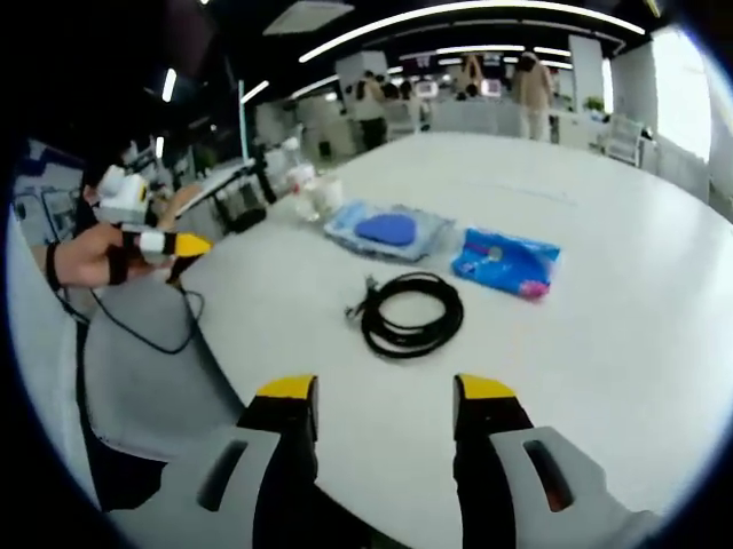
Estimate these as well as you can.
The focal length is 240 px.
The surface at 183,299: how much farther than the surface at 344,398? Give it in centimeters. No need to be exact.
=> I'd say 18 cm.
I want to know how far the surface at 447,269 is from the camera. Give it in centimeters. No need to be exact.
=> The depth is 30 cm.
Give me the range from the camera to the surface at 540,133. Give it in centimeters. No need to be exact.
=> The camera is 192 cm from the surface at 540,133.
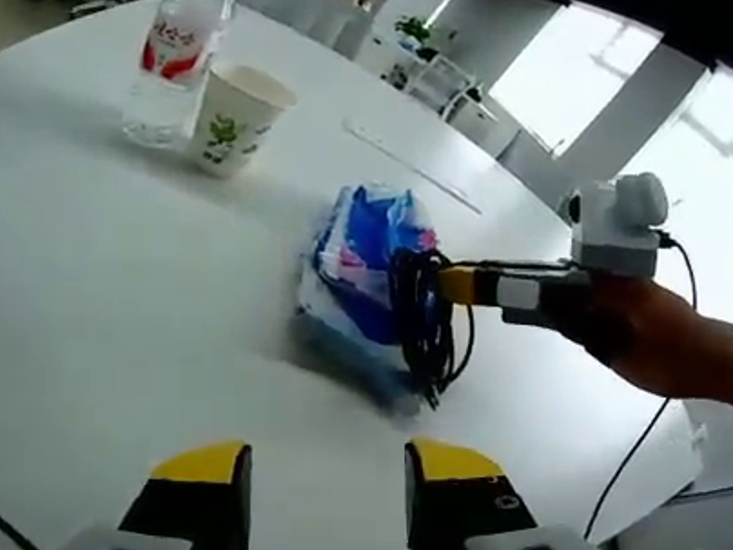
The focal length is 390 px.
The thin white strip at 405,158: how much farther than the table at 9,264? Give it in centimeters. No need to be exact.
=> I'd say 47 cm.
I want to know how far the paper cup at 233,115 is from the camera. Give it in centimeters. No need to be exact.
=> The depth is 25 cm.
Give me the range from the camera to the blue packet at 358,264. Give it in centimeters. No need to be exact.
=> The camera is 29 cm from the blue packet at 358,264.
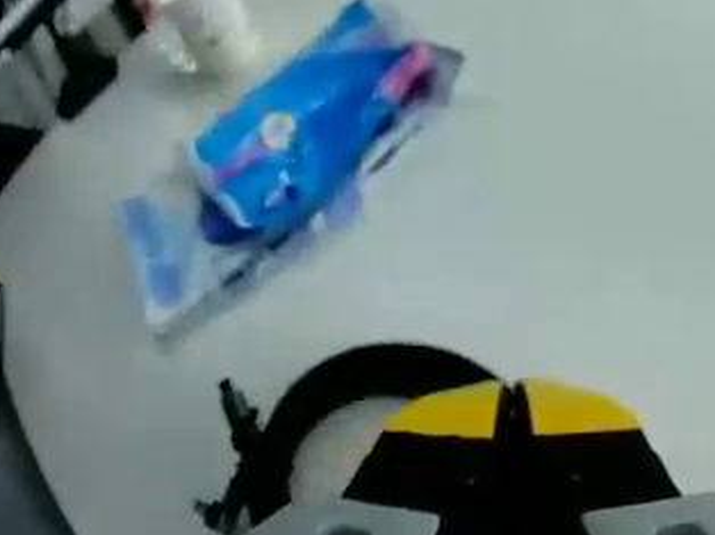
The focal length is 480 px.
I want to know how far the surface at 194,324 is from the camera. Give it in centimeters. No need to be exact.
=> The depth is 23 cm.
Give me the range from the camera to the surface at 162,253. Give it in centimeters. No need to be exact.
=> The camera is 25 cm from the surface at 162,253.
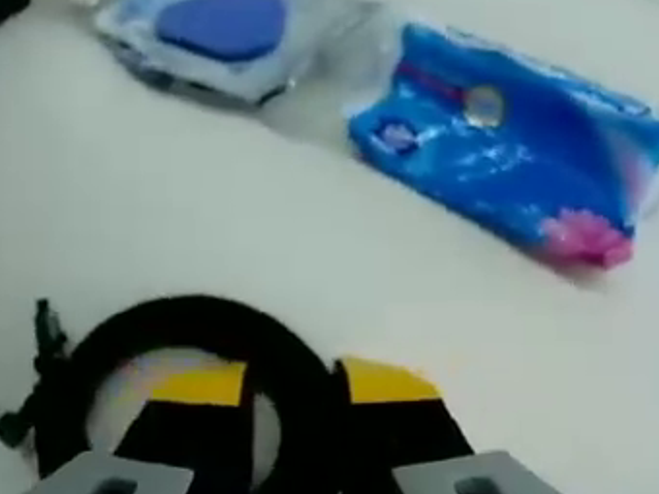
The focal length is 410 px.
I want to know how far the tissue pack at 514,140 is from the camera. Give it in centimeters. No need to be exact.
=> The depth is 15 cm.
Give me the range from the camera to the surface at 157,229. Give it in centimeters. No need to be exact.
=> The camera is 16 cm from the surface at 157,229.
